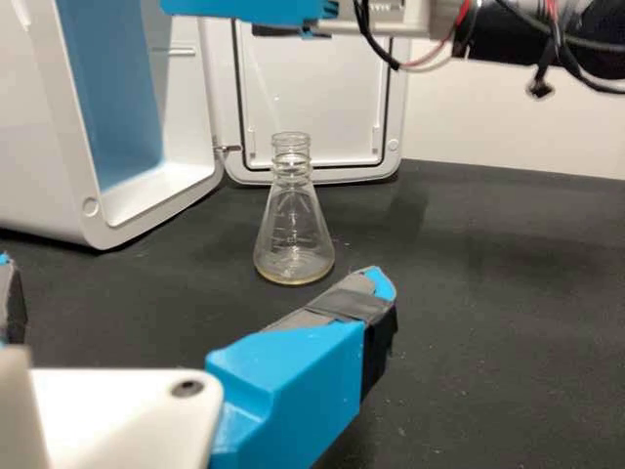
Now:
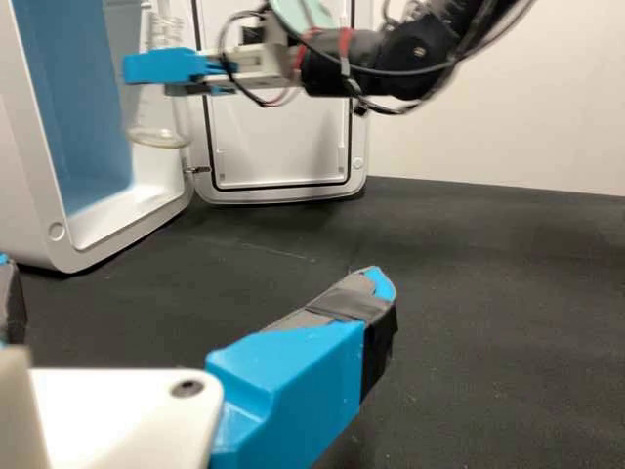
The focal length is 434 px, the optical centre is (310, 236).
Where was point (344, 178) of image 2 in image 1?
[378, 160]
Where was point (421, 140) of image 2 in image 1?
[459, 121]
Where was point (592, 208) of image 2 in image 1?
out of view
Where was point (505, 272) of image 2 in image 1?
[549, 262]
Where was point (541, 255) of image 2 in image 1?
[588, 246]
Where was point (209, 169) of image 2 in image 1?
[240, 148]
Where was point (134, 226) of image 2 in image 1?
[165, 204]
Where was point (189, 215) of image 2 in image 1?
[220, 194]
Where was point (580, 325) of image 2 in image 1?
out of view
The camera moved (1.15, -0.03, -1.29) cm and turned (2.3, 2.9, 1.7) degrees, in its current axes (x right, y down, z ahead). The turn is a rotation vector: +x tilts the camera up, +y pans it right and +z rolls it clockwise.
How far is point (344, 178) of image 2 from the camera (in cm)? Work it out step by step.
Match in image 1: (378, 160)
Lens distortion: small
Corrected for the turn = (378, 160) rotated by (-2.3, -2.9, -1.7) degrees = (353, 177)
Disparity in x = 353 - 344 = 9 px, too small to triangulate
Depth ≈ 68.5 cm
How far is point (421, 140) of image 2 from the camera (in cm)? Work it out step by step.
Match in image 1: (459, 121)
Lens distortion: small
Corrected for the turn = (459, 121) rotated by (-2.3, -2.9, -1.7) degrees = (430, 137)
Disparity in x = 430 - 421 = 9 px, too small to triangulate
Depth ≈ 77.5 cm
